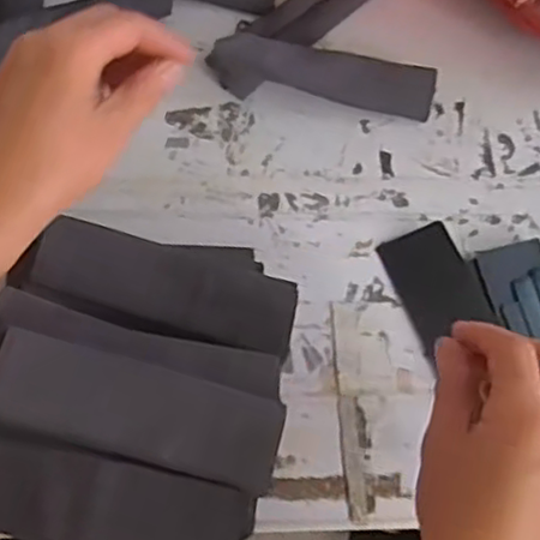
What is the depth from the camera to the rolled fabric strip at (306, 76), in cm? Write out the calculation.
Edge pixels: (206, 58), (434, 92)
Real size across the line of sight: about 15.2 cm
Size in the image = sqrt((434 - 206)^2 + (92 - 58)^2) = 231 px
Focal length: about 780 px
Depth = focal length * real size / size in the image = 780 * 15.2 / 231 = 51.3 cm
